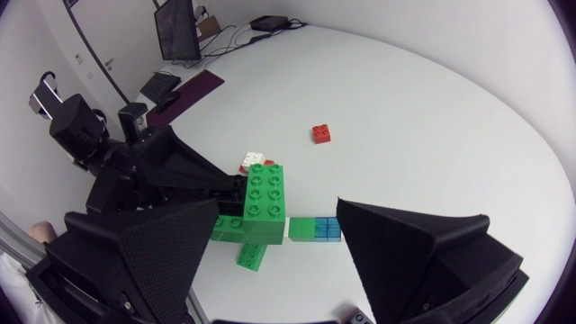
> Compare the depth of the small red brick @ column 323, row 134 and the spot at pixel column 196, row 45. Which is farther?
the spot at pixel column 196, row 45
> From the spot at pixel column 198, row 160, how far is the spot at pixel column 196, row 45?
83.7 centimetres
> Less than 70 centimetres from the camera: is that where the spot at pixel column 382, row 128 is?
yes
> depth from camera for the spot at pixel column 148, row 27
182.3 centimetres
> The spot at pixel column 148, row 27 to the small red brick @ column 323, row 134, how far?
272.8 centimetres
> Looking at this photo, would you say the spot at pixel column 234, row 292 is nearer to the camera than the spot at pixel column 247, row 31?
yes
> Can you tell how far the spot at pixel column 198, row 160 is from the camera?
16.7 centimetres
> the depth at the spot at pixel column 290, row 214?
33.3 centimetres
